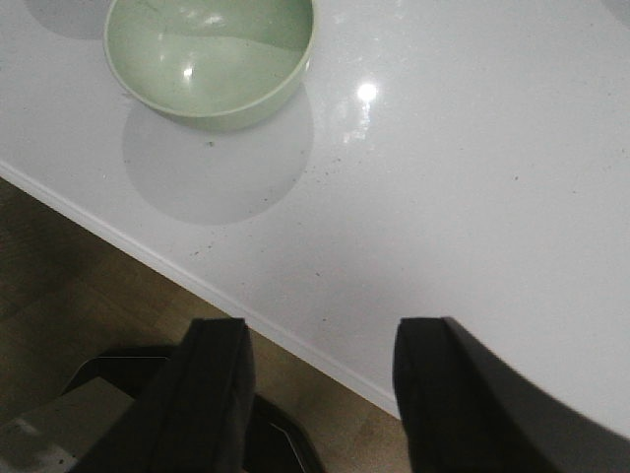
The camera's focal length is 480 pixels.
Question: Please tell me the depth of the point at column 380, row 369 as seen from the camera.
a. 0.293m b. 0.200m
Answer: a

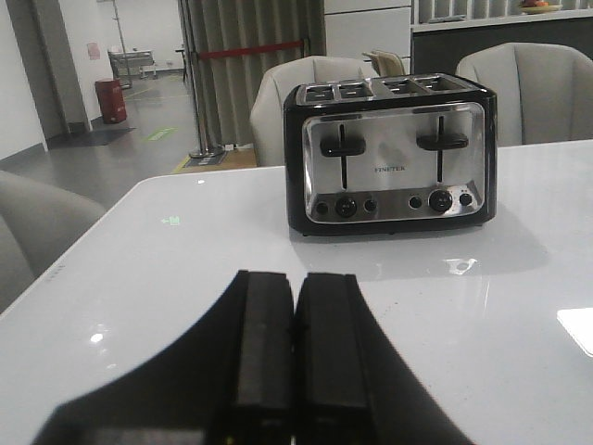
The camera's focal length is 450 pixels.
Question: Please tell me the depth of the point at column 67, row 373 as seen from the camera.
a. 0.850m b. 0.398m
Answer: b

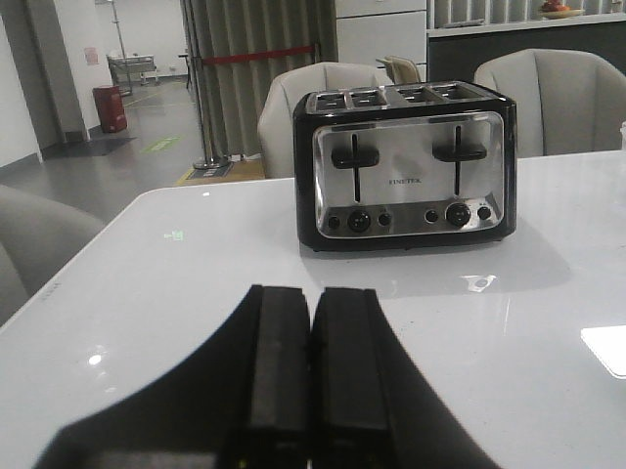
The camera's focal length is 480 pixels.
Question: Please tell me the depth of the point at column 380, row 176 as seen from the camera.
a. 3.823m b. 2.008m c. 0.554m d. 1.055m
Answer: c

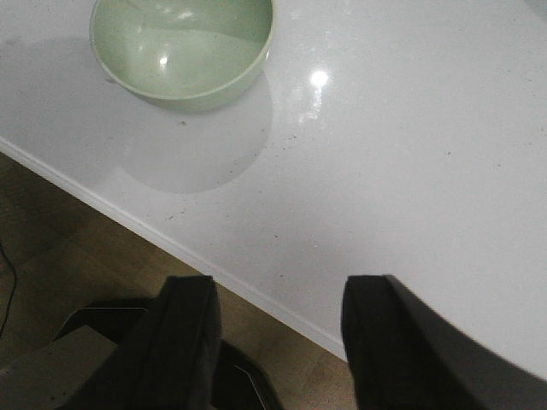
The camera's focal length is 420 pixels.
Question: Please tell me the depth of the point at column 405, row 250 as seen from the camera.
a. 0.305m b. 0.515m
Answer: a

